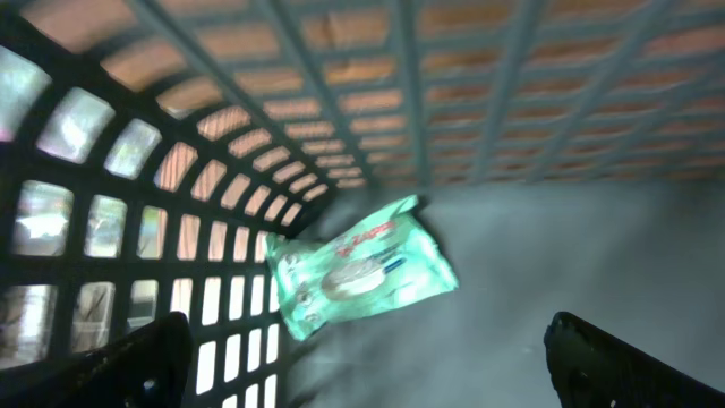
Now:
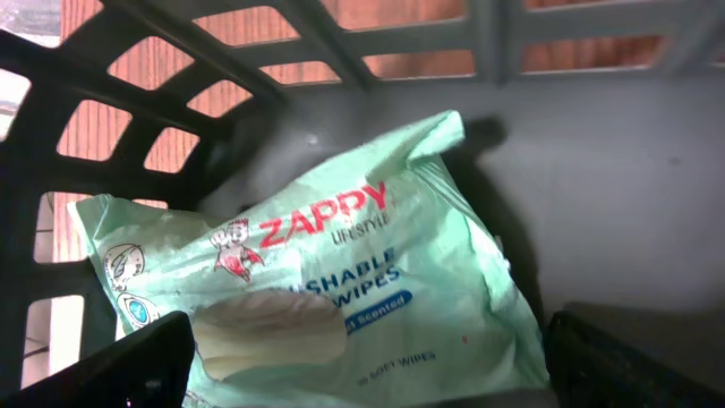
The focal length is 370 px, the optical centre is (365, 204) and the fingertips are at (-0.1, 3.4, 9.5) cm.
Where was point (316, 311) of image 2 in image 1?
[373, 267]
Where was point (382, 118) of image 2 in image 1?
[381, 197]
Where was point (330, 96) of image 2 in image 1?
[357, 189]
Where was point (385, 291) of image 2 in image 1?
[396, 258]
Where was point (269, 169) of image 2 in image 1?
[328, 220]
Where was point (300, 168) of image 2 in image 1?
[345, 218]
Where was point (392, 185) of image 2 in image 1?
[396, 221]
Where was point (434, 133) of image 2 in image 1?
[406, 203]
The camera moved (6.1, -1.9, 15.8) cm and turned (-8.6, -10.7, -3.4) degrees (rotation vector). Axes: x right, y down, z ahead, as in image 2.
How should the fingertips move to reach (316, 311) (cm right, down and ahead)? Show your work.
Match in image 1: (373, 267)
Lens distortion: small
With the camera's turn undone = (373, 267) rotated by (8.6, 10.7, 3.4) degrees = (441, 214)
Parallax in x = 441 - 316 = 125 px
Pixels from centre = 441 - 365 = 76 px
Depth = (focal length * move right - pixels from centre * move ahead) / parallax = (370 * 6.1 - 76 * 15.8) / 125 = (2257 - 1200.8) / 125 = 1056.2 / 125 = 8.4 cm
Right of the camera = (x - centre x) * depth / focal length = (316 - 365) * 8.4 / 370 = -1.1 cm
Down from the camera = (y - centre y) * depth / focal length = (311 - 204) * 8.4 / 370 = 2.4 cm
From the fingertips = (right, down, depth) - fingertips = (-1.1, 2.4, 8.4) - (-0.1, 3.4, 9.5) = (-1.0, -1.0, -1.1) cm
Between the fingers? maybe
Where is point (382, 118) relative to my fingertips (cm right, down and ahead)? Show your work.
Match in image 1: (381, 197)
Lens distortion: small
With the camera's turn undone = (381, 197) rotated by (8.6, 10.7, 3.4) degrees = (455, 143)
Parallax in x = 455 - 382 = 73 px
Pixels from centre = 455 - 365 = 90 px
Depth = (focal length * move right - pixels from centre * move ahead) / parallax = (370 * 6.1 - 90 * 15.8) / 73 = (2257 - 1422) / 73 = 835 / 73 = 11.4 cm
Right of the camera = (x - centre x) * depth / focal length = (382 - 365) * 11.4 / 370 = 0.5 cm
Down from the camera = (y - centre y) * depth / focal length = (118 - 204) * 11.4 / 370 = -2.6 cm
From the fingertips = (right, down, depth) - fingertips = (0.5, -2.6, 11.4) - (-0.1, 3.4, 9.5) = (0.6, -6.0, 1.9) cm
Between the fingers? no
